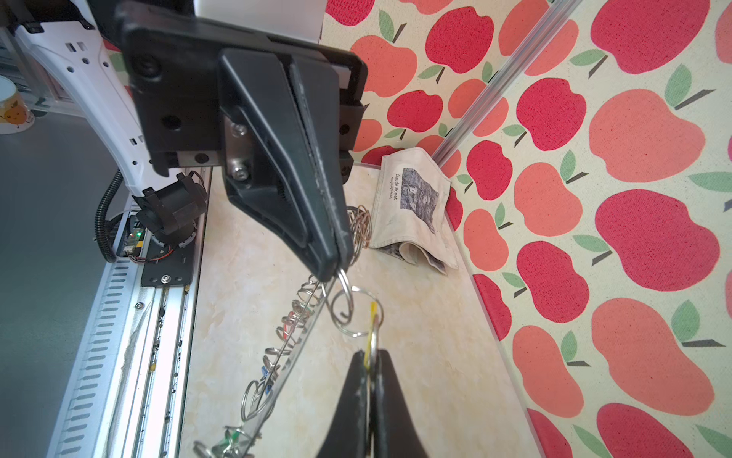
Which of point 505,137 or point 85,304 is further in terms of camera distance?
point 505,137

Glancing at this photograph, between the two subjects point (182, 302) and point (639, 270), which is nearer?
point (182, 302)

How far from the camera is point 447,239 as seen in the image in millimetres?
830

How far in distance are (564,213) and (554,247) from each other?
0.08 metres

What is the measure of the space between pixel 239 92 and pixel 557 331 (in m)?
0.78

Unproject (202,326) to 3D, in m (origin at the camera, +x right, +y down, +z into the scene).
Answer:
(-0.290, 0.174, 0.443)

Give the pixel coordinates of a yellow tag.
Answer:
[372,324]

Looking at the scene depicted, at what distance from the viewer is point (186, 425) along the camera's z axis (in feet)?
1.23

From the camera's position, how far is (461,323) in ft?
2.25

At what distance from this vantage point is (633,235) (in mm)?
511

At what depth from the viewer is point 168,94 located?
0.09m

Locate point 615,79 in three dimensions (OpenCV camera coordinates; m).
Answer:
(0.521, -0.274, 0.542)

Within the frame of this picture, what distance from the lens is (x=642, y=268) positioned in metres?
0.50

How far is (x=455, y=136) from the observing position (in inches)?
35.03

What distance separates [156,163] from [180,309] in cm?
43.7

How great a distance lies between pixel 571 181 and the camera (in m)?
0.61

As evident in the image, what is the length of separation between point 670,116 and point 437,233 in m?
0.52
